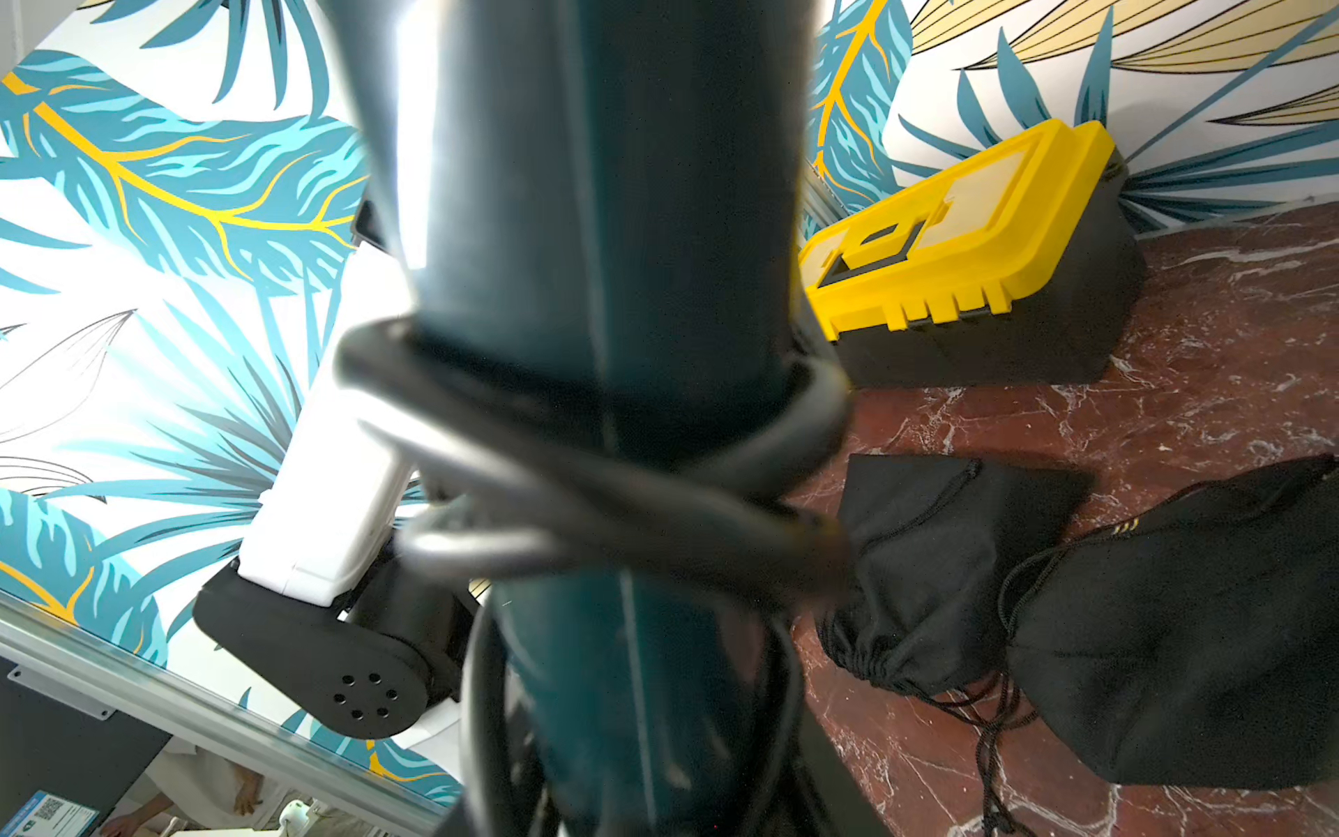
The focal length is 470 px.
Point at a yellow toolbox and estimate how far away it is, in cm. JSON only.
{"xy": [978, 280], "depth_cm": 40.0}
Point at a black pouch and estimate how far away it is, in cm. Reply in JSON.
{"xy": [1174, 620], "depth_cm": 24.9}
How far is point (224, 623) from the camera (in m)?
0.23
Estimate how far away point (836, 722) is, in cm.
43.4
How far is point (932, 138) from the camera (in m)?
0.58
